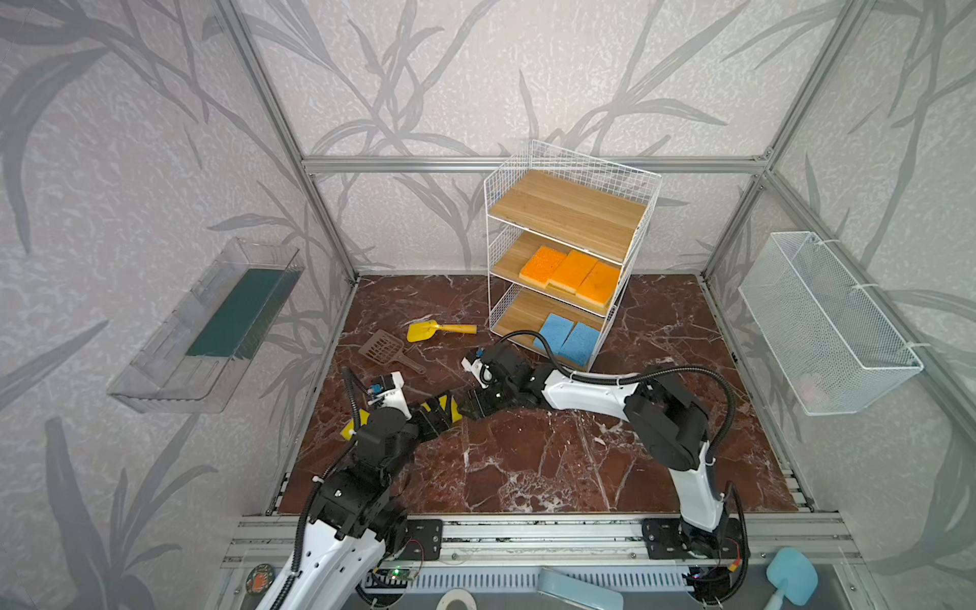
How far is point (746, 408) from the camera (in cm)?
94.3
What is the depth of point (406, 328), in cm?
110.1
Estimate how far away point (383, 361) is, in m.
1.02
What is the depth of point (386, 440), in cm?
55.2
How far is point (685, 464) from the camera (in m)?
0.52
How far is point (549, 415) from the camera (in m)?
0.93
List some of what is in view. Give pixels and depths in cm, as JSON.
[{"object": "yellow plastic scoop", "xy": [421, 330], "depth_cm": 107.7}, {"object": "brown slotted litter scoop", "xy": [382, 346], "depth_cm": 105.4}]
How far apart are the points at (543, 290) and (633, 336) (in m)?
0.38
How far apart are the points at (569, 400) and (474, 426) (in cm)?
35.5
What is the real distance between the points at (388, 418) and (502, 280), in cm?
43.3
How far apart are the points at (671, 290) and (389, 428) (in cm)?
97.6
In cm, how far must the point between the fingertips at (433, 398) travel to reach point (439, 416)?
9.8
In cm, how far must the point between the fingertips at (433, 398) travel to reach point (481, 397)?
9.9
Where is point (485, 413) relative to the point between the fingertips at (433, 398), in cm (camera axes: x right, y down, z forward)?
10.6, 3.6, 1.8
